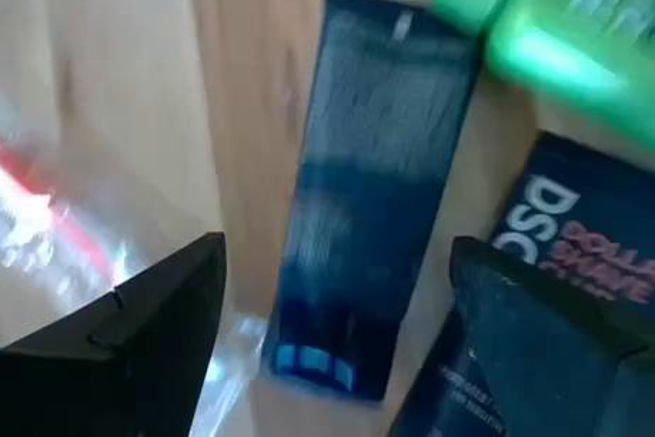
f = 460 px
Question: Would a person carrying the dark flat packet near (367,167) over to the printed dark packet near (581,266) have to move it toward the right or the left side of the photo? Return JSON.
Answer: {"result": "right"}

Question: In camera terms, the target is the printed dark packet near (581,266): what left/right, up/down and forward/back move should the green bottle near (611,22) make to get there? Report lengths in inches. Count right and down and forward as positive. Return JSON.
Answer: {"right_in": -0.1, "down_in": 2.0, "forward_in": 0.3}

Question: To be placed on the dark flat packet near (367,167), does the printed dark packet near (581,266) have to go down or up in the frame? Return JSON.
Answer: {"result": "up"}

